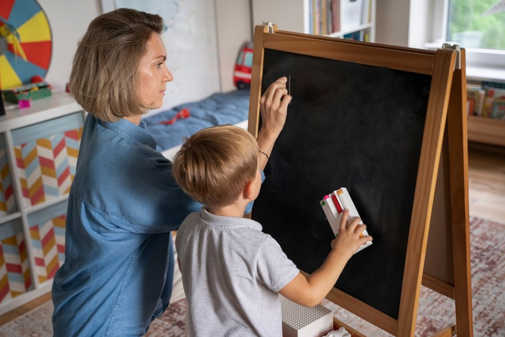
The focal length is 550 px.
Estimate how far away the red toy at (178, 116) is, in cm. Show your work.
Edges: (160, 123), (189, 111)
Real size ≈ 20.0 cm
Size in the image = √((189 - 160)² + (123 - 111)²) = 31 px
Distance from the camera = focal length × real size / size in the image = 550 × 20.0 / 31 = 354.8 cm
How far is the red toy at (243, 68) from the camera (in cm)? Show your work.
Edges: (245, 42), (242, 89)
Real size ≈ 33.6 cm
Size in the image = √((245 - 242)² + (89 - 42)²) = 47 px
Distance from the camera = focal length × real size / size in the image = 550 × 33.6 / 47 = 393.2 cm
